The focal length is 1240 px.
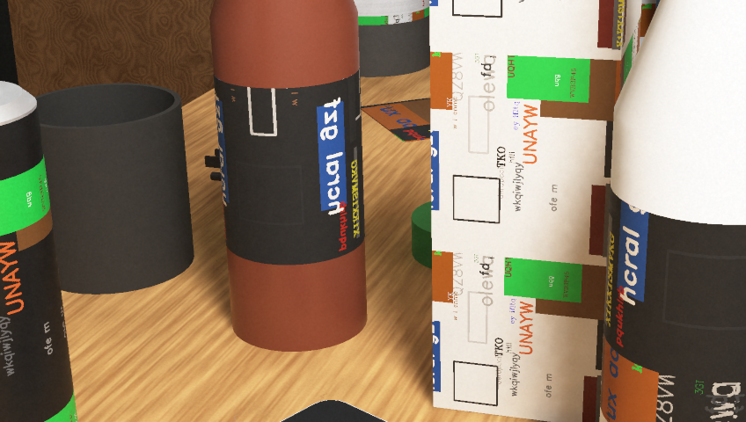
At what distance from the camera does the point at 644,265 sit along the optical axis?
0.356 meters

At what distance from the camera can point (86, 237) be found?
0.573 m

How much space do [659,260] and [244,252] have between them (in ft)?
0.697

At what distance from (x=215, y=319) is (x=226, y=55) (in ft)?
0.424

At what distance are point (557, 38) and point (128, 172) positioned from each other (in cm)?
23.5

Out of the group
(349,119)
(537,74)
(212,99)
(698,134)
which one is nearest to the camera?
(698,134)

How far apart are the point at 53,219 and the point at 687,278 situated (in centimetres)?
32.8

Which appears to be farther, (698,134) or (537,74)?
(537,74)

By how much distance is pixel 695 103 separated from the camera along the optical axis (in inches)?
13.16

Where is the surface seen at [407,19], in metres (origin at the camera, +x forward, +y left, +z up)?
(0.931, -0.026, 0.144)

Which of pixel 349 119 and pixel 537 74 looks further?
pixel 349 119

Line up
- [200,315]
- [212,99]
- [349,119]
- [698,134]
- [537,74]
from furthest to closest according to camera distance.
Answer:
1. [212,99]
2. [200,315]
3. [349,119]
4. [537,74]
5. [698,134]

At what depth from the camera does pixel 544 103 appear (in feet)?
1.382

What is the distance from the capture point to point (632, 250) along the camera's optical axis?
14.11 inches

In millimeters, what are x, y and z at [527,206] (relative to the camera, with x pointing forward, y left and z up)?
(436, -54, 2)

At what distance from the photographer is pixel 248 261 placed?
0.516 meters

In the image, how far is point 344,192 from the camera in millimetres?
509

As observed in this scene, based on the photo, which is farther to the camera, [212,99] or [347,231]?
[212,99]

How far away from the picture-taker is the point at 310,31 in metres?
0.477

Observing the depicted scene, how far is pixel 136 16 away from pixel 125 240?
4.400 feet

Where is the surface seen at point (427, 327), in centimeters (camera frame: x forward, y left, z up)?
(54.2, -2.4, -5.1)

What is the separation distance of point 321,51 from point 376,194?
22.5 centimetres

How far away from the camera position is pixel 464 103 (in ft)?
1.409
